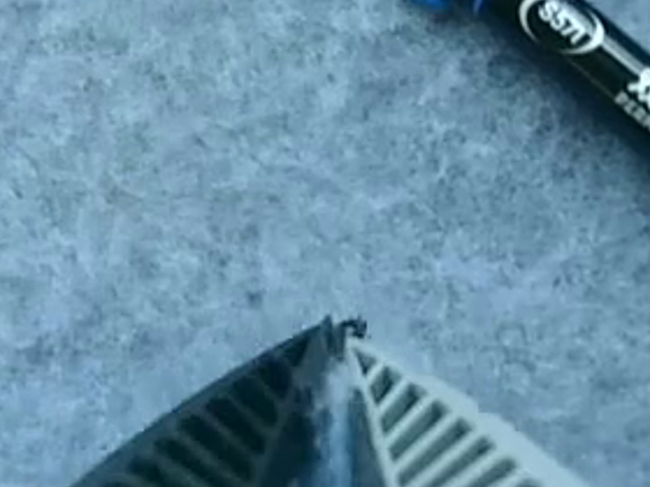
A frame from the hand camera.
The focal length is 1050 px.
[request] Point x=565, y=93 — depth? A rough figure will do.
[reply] The image puts point x=565, y=93 at a depth of 15cm.
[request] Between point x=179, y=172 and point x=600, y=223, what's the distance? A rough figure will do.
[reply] The vector from point x=179, y=172 to point x=600, y=223 has a length of 6cm.
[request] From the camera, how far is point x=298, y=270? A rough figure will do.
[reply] The z-distance from the camera to point x=298, y=270 is 15cm.
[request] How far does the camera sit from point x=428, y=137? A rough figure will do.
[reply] Point x=428, y=137 has a depth from the camera of 15cm.
